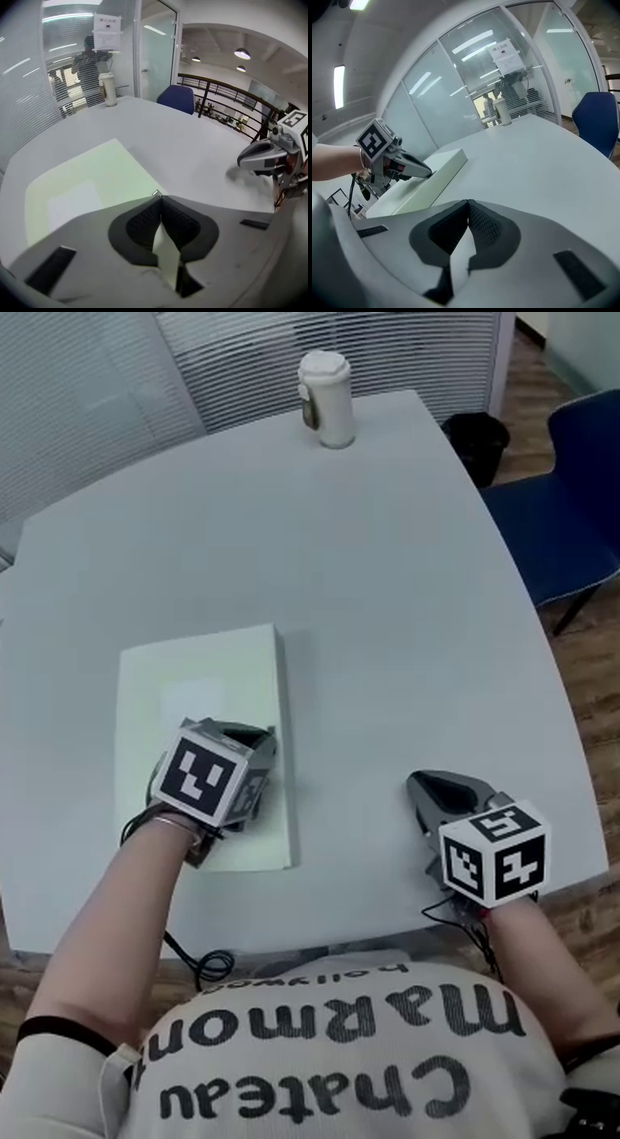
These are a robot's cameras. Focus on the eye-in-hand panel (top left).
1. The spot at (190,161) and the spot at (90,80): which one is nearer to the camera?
The spot at (190,161).
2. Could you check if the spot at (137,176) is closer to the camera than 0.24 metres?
Yes.
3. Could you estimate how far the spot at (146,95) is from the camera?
About 1.391 metres.
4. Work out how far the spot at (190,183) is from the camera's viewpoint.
About 0.177 metres.
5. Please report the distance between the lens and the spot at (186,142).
About 0.265 metres.
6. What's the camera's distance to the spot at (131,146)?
About 0.250 metres.
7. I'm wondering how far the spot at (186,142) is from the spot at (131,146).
About 0.164 metres.
